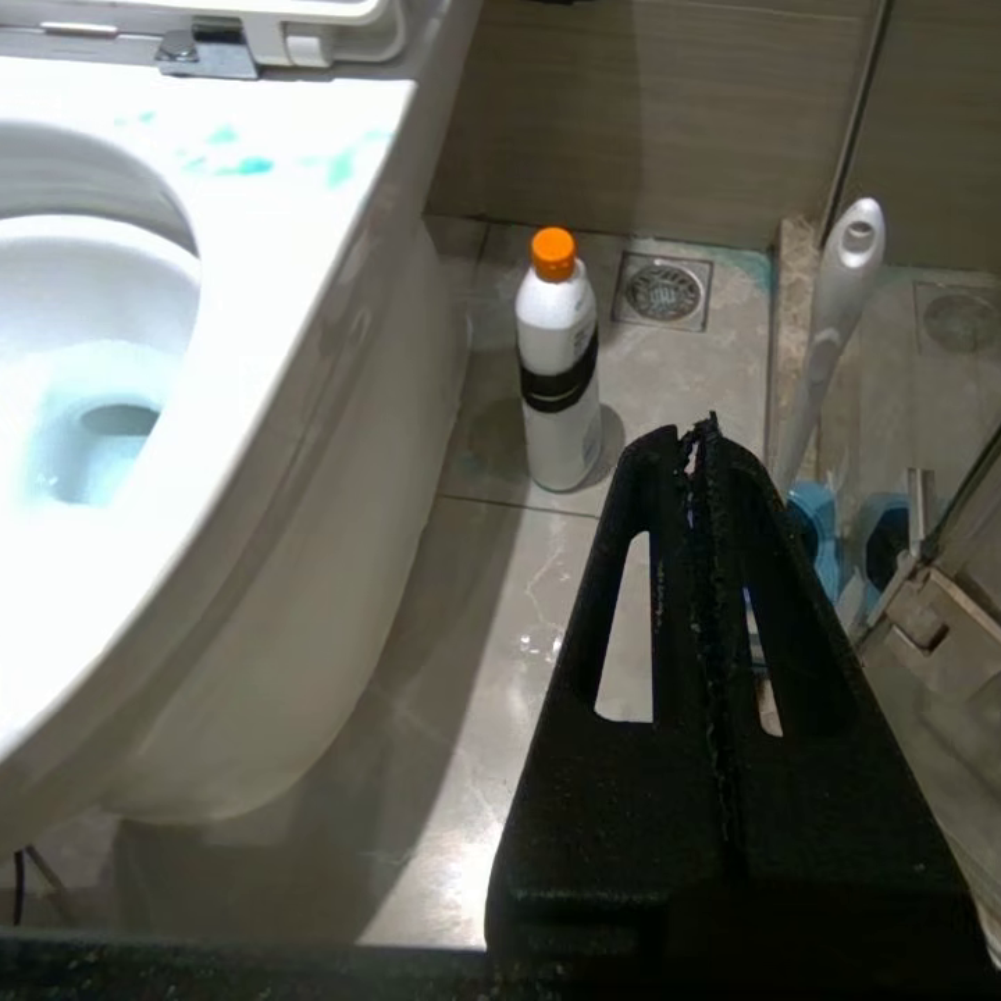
Q: Pulled directly away from the camera, would the square floor drain lead the way ahead of the orange cap @ column 555, row 245?
A. no
B. yes
A: B.
Q: If arms enter from the left and right edges of the photo and the nearer arm always does the grasp, should the right arm take the square floor drain?
A. yes
B. no
A: A.
